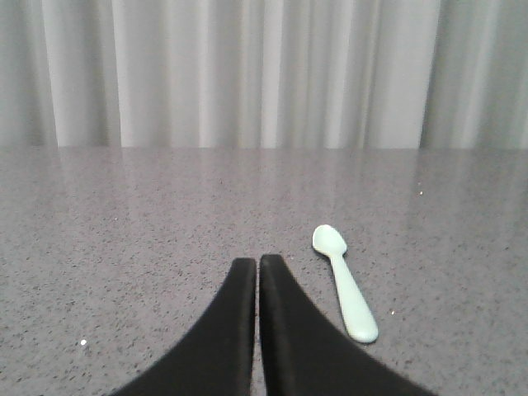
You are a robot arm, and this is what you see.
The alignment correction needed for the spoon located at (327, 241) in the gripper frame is 0.08 m right and 0.13 m down.
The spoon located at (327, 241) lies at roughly 0.40 m from the camera.
